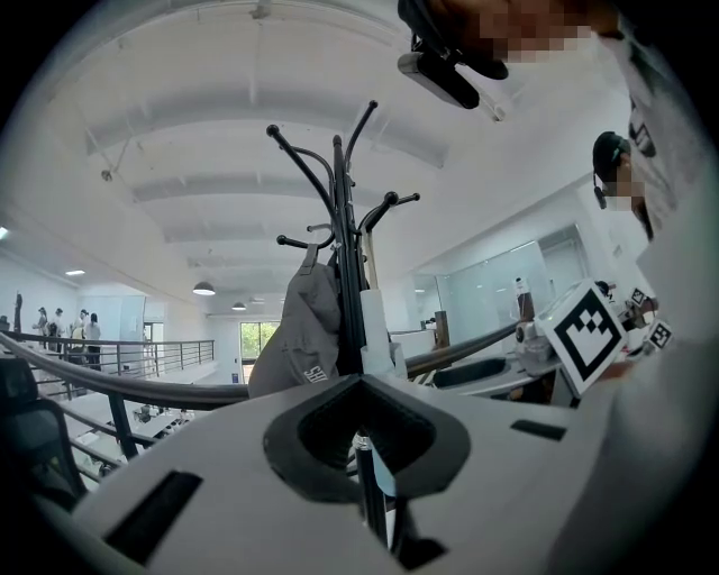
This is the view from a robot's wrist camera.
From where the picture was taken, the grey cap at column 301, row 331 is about 22.2 centimetres away.
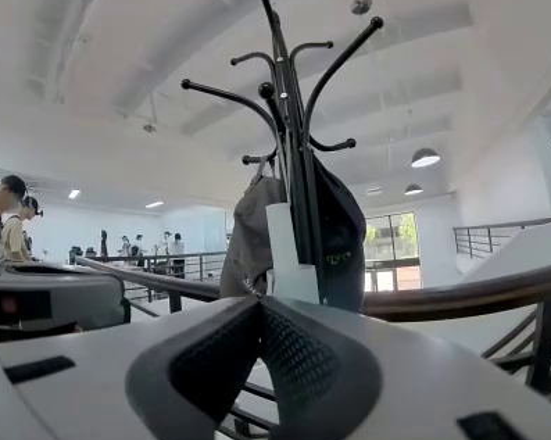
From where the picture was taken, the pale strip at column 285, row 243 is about 26.2 centimetres away.
